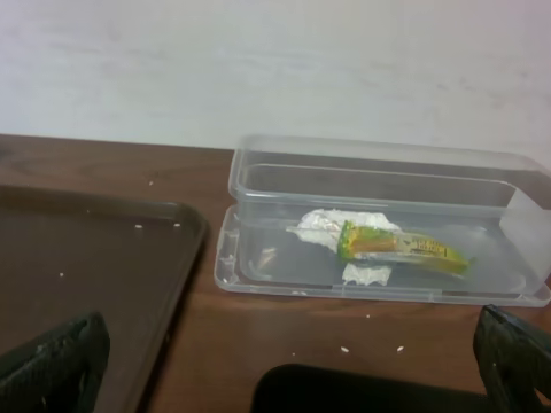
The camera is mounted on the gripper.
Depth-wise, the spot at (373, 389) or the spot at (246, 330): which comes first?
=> In the comparison between the spot at (373, 389) and the spot at (246, 330), the closer to the camera is the spot at (373, 389).
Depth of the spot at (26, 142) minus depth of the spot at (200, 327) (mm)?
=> The depth of the spot at (26, 142) exceeds that of the spot at (200, 327) by 267 millimetres.
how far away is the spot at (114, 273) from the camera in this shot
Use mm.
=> In camera coordinates, the spot at (114, 273) has a depth of 346 millimetres.
